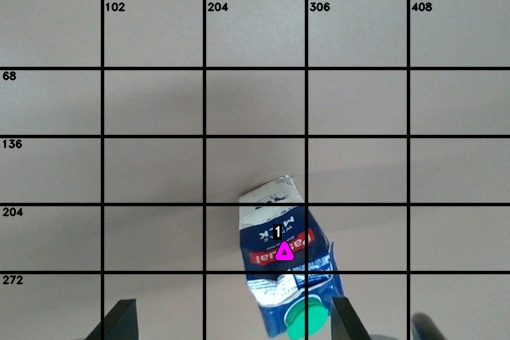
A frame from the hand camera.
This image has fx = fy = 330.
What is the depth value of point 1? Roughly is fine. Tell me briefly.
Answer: Roughly 27cm.
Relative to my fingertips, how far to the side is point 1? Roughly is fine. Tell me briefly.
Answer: Estimate: 4cm to the right.
